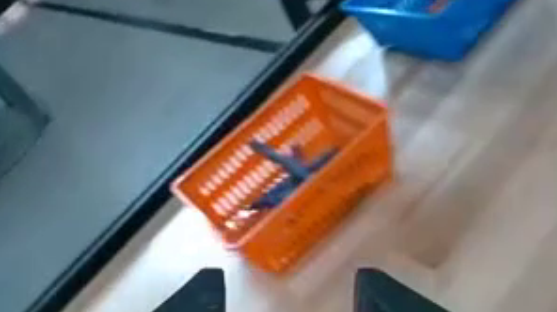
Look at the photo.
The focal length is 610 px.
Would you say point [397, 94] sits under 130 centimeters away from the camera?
Yep.
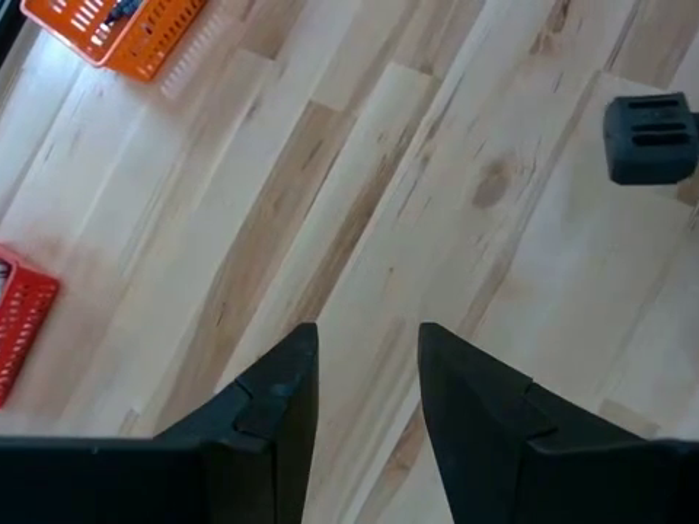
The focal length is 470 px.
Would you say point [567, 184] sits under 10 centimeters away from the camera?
Nope.
